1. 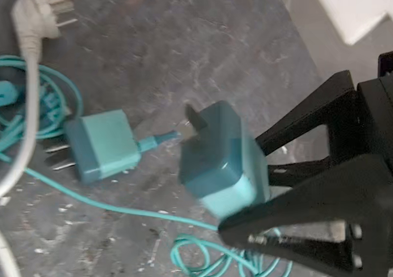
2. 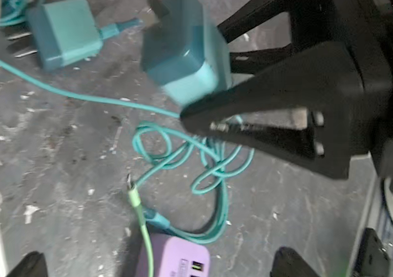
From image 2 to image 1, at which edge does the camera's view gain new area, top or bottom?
Top.
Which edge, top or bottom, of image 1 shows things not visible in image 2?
Top.
